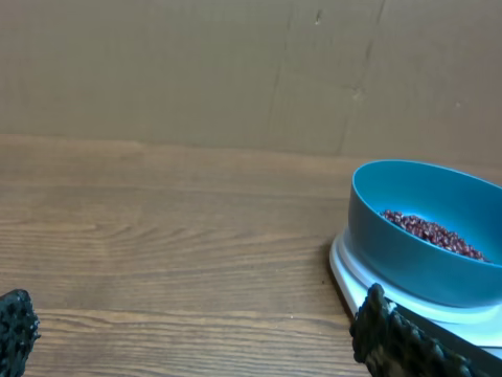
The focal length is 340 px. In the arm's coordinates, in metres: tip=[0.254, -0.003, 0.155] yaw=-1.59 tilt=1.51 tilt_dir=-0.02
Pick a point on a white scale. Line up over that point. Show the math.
White scale: at (492, 326)
Spot straight below the gripper: below the picture
Gap right in the picture ≈ 0.262 m
Gap up in the picture ≈ 0.124 m
Picture right, in the arm's axes = (cos(yaw), sin(yaw)) = (cos(-1.59), sin(-1.59)) = (-0.019, -1.000)
Picture up, in the arm's axes = (-sin(yaw), cos(yaw)) = (1.000, -0.019)
Move = gap right × picture right + gap up × picture up = 0.262 × (-0.019, -1.000) + 0.124 × (1.000, -0.019) = (0.119, -0.264) m
New position = tip + move = (0.254, -0.003) + (0.119, -0.264) = (0.373, -0.267) m
Length of the move = √(0.119² + (-0.264)²) = 0.290 m
Lined up before moving (within 0.02 m)? 0.290 ≥ 0.02, so no
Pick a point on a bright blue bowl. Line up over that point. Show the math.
Bright blue bowl: at (425, 190)
Spot straight below the gripper: below the picture
Gap right in the picture ≈ 0.256 m
Gap up in the picture ≈ 0.257 m
Picture right, in the arm's axes = (cos(yaw), sin(yaw)) = (cos(-1.59), sin(-1.59)) = (-0.019, -1.000)
Picture up, in the arm's axes = (-sin(yaw), cos(yaw)) = (1.000, -0.019)
Move = gap right × picture right + gap up × picture up = 0.256 × (-0.019, -1.000) + 0.257 × (1.000, -0.019) = (0.252, -0.261) m
New position = tip + move = (0.254, -0.003) + (0.252, -0.261) = (0.506, -0.264) m
Length of the move = √(0.252² + (-0.261)²) = 0.363 m
Lined up before moving (within 0.02 m)? 0.363 ≥ 0.02, so no
